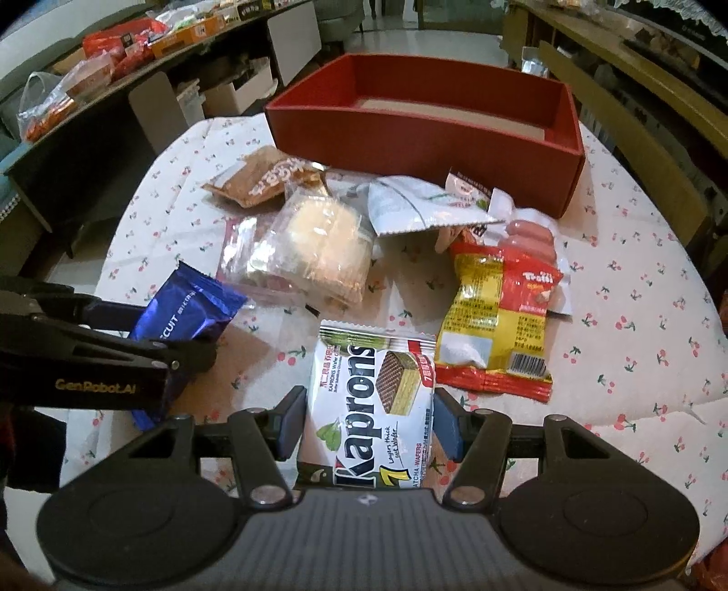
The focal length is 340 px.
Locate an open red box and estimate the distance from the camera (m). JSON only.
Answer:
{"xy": [409, 132], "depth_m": 0.244}

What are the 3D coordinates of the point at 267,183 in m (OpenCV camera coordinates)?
(-0.081, -0.108, 0.253)

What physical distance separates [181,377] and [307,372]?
80 mm

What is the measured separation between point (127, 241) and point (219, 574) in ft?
1.24

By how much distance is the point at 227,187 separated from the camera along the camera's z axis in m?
0.28

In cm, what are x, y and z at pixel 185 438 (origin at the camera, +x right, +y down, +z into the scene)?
(-4.4, 3.0, 7.1)

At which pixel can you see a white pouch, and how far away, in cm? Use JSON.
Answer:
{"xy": [422, 204], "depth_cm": 18.2}

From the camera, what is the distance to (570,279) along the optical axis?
0.21 meters

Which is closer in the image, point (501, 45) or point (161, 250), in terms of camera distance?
point (161, 250)

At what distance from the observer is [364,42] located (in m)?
1.60

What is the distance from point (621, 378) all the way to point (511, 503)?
18.8cm

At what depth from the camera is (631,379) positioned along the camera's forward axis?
0.17m

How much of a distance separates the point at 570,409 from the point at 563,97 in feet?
1.08

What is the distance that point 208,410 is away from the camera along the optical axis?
0.20 metres

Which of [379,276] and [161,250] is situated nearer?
[379,276]

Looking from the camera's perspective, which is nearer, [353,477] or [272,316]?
[353,477]

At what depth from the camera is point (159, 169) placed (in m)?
0.35

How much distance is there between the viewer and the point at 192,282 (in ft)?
0.64

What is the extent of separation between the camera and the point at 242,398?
0.20 m

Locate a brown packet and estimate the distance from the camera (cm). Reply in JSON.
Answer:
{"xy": [269, 181], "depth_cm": 25.3}

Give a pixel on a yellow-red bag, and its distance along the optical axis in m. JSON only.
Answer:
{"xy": [500, 318], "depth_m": 0.180}
